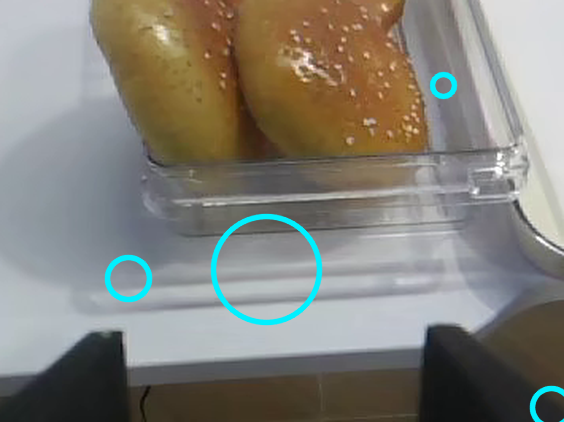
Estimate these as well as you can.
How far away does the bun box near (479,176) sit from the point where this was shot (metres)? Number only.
0.277
